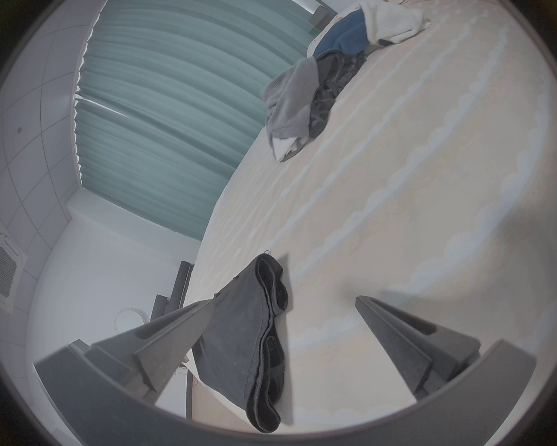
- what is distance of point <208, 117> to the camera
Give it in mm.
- 1273 mm
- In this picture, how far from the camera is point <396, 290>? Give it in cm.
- 8.5 cm
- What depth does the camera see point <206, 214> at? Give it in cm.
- 221.3 cm
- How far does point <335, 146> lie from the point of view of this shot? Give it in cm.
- 21.0 cm
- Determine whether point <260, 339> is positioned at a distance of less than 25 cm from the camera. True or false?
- true
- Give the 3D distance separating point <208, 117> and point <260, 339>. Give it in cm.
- 173.9 cm
